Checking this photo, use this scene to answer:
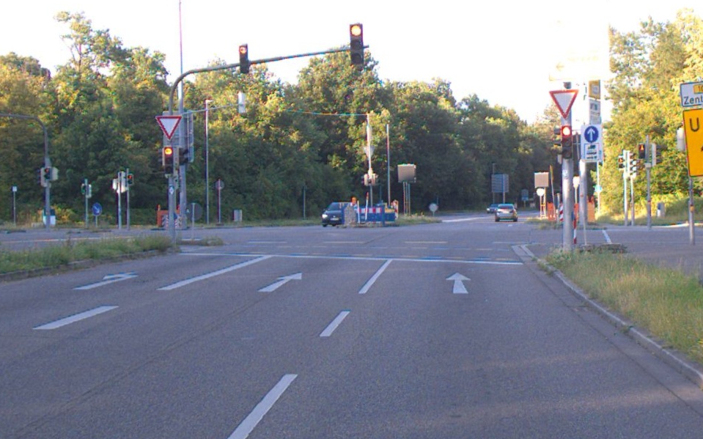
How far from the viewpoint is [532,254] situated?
3054cm

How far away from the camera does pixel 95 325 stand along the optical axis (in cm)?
1453

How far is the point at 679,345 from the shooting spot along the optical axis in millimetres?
11568

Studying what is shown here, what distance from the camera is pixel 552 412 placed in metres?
8.38

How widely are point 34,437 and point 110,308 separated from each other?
28.6 feet

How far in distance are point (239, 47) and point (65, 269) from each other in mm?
12811

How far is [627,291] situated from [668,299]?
1.65 meters

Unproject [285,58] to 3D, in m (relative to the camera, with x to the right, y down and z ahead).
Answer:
(-1.95, -4.62, 35.82)

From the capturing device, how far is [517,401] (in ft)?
29.0

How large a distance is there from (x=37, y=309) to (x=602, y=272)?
9.15 meters

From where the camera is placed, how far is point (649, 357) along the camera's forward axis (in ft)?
37.9

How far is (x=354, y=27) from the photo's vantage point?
34.4 meters

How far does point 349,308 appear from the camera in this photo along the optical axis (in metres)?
16.6

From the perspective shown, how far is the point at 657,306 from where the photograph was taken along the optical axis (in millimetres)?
12966

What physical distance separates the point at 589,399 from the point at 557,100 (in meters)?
21.5

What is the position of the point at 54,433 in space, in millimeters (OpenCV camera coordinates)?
(-1926, 1331, 7963)

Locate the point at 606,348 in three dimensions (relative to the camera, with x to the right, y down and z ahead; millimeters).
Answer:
(2639, 1277, 12103)
